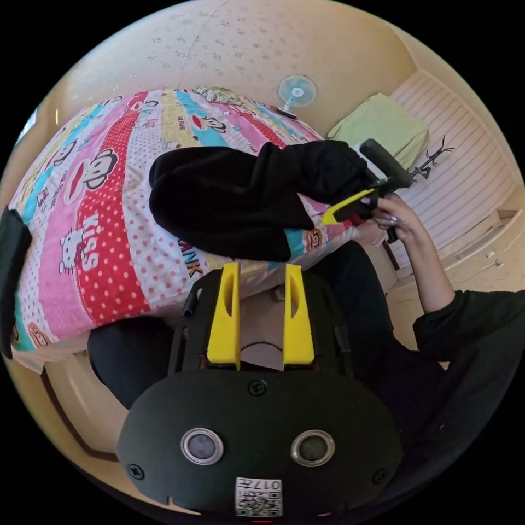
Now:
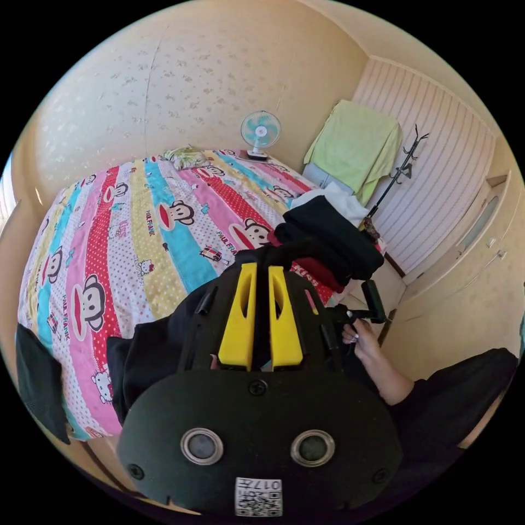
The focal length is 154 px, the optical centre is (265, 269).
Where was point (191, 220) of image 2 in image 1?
[223, 130]
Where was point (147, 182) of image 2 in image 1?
[180, 101]
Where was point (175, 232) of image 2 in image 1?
[206, 132]
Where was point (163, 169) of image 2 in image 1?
[195, 98]
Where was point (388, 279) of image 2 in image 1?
[384, 266]
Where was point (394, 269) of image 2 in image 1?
[390, 260]
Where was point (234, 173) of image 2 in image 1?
[265, 117]
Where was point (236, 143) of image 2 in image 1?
[269, 97]
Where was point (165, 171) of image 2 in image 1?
[197, 100]
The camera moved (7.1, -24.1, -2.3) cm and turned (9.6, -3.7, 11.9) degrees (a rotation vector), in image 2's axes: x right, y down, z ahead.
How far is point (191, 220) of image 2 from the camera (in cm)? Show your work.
In image 1: (223, 130)
Lens distortion: too large to triangulate
Estimated depth ~ 61.1 cm
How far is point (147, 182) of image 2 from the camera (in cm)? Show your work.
In image 1: (180, 101)
Lens distortion: too large to triangulate
Estimated depth ~ 70.6 cm
